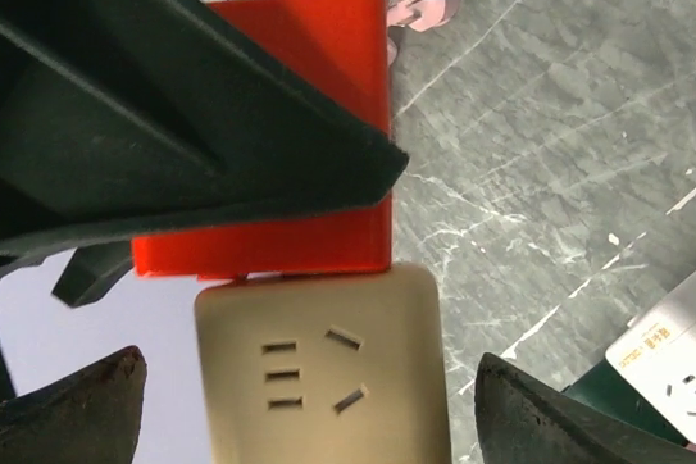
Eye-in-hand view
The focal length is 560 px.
Query: Toward the red cube socket at column 321, row 31 in the image: is the beige cube socket at column 321, row 348 moved up or down?
Result: up
Query: Does forward motion of 6.8 centimeters put the gripper's fingertips on the far side of the point level with the red cube socket at column 321, row 31? Reply YES or NO.
Result: YES
